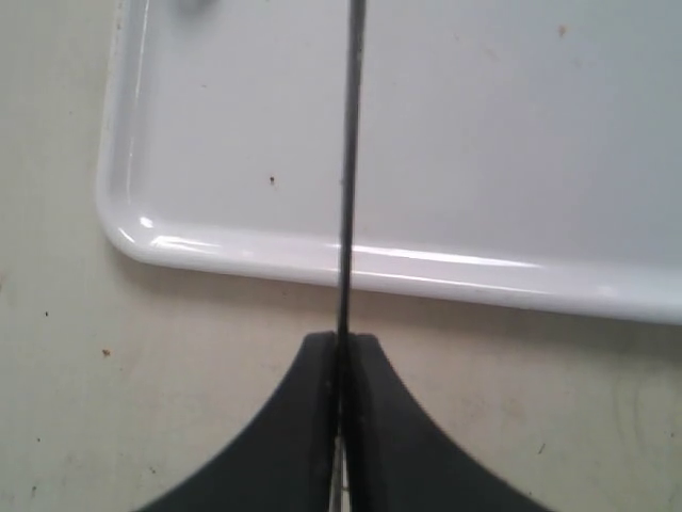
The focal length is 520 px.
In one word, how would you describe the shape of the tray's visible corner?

Rounded

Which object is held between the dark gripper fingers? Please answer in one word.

Rod

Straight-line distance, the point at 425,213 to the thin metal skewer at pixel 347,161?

1.5 in

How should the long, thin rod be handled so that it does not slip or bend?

Grip it firmly but gently.

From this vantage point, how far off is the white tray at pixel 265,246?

8.5 in

